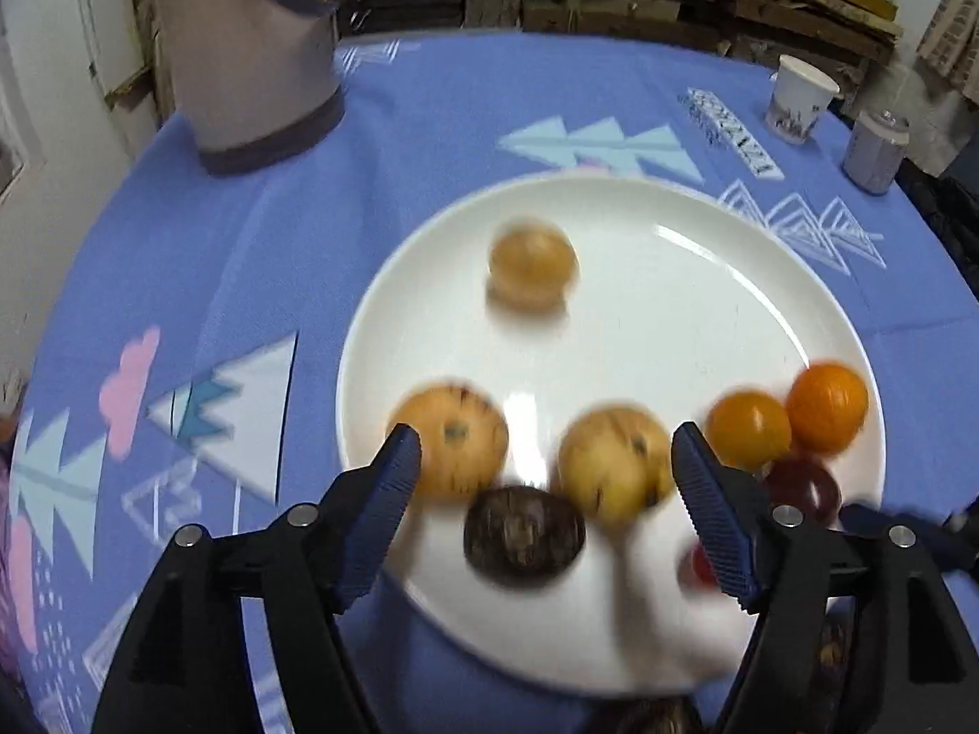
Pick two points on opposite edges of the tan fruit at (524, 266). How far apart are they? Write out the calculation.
Physical size ~ 4.1 cm
Edges: (488, 263), (577, 272)
Apparent size = sqrt((577 - 488)**2 + (272 - 263)**2) = 89 px
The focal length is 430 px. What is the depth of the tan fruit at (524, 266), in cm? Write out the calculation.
Depth = focal length * physical size / apparent size = 430 * 4.1 / 89 = 19.8 cm
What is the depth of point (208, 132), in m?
0.252
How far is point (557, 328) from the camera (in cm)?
21.3
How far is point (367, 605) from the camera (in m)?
0.134
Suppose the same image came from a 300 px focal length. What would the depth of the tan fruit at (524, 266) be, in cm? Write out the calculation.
Depth = focal length * physical size / apparent size = 300 * 4.1 / 89 = 13.8 cm
